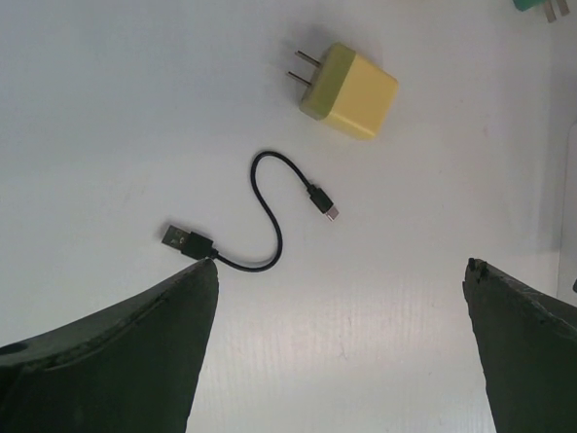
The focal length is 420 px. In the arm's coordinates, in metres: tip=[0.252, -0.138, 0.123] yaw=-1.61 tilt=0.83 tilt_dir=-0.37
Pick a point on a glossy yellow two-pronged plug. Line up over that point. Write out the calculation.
Glossy yellow two-pronged plug: at (352, 90)
Going straight down, the gripper lands at: (280, 227)
Error right in the picture ~ 0.036 m
Error up in the picture ~ 0.079 m
Picture right, in the arm's axes = (cos(yaw), sin(yaw)) = (cos(-1.61), sin(-1.61)) = (-0.039, -0.999)
Picture up, in the arm's axes = (-sin(yaw), cos(yaw)) = (0.999, -0.039)
Move = error right * picture right + error up * picture up = 0.036 * (-0.039, -0.999) + 0.079 * (0.999, -0.039) = (0.078, -0.039) m
Goal = tip + move = (0.252, -0.138) + (0.078, -0.039) = (0.330, -0.177) m
Length of the move = sqrt(0.078**2 + (-0.039)**2) = 0.087 m
Lined up before the move (within 0.02 m)? 0.087 >= 0.02, so no
